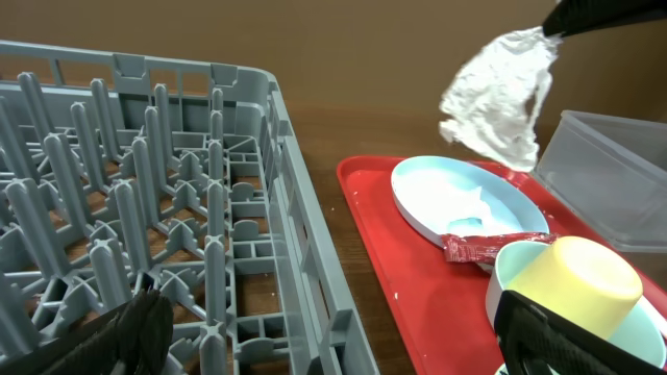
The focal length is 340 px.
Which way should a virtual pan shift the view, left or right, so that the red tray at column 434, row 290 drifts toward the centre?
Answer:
Right.
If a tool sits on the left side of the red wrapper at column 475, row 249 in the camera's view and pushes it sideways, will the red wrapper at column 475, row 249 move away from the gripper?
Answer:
Yes.
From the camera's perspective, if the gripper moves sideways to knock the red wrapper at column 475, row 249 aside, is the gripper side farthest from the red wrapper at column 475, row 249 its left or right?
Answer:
Left.
